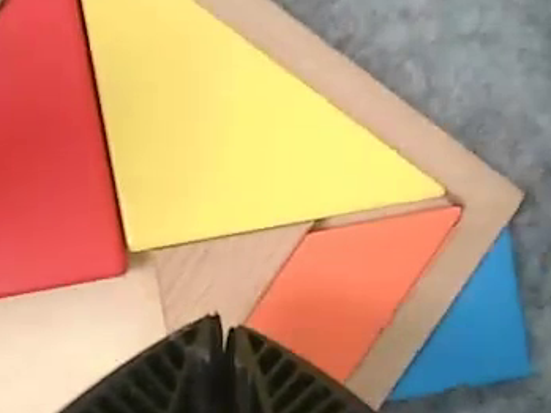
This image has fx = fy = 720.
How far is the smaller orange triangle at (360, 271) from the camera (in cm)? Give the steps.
Actual span ≈ 2.5 cm
Edge pixels: (307, 235), (403, 301)
Apparent span = √((403 − 307)² + (301 − 235)²) = 116 px
Distance from the camera = focal length × actual span / apparent span = 720 × 2.5 / 116 = 15.5 cm
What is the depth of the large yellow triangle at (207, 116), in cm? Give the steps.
Actual span ≈ 4.6 cm
Edge pixels: (123, 229), (259, 48)
Apparent span = √((259 − 123)² + (229 − 48)²) = 226 px
Distance from the camera = focal length × actual span / apparent span = 720 × 4.6 / 226 = 14.7 cm
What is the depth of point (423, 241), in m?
0.154
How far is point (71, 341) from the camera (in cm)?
15.3
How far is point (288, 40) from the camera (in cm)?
14.9
